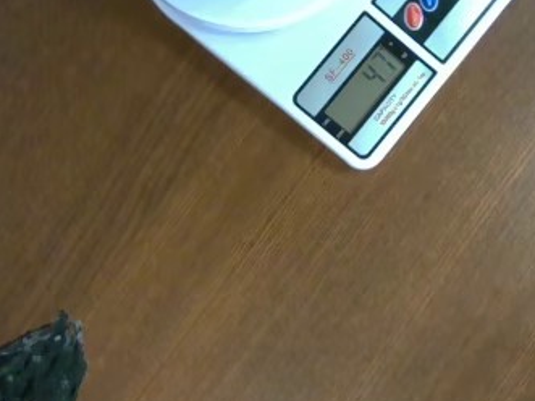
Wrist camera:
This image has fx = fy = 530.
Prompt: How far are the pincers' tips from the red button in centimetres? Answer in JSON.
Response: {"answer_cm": 25.1}

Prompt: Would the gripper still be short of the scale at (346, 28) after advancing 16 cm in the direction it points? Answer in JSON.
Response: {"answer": true}

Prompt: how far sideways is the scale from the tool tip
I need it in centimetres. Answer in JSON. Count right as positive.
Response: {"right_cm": 0.6}

